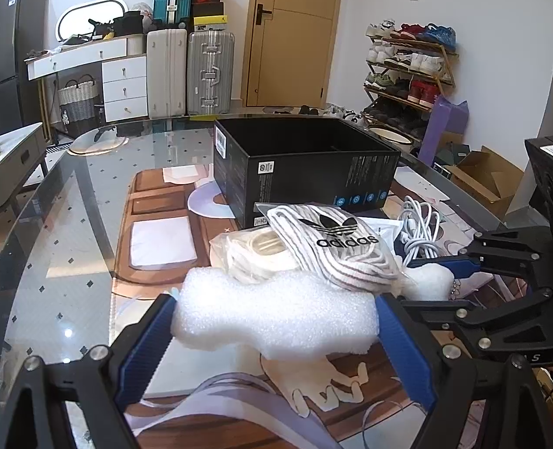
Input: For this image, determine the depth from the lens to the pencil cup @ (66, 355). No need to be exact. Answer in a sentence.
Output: I can't tell, because I don't see any pencil cup.
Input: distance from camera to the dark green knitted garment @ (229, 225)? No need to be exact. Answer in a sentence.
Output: No dark green knitted garment in view, so I can't say.
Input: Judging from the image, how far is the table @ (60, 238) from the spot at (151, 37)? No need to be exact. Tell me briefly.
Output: About 1880 millimetres apart.
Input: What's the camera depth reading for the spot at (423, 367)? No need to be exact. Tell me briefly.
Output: 65 millimetres, roughly.
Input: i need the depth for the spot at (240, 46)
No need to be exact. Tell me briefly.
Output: Roughly 2048 millimetres from the viewpoint.
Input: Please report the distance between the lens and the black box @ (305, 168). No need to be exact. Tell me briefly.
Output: Close to 222 millimetres.
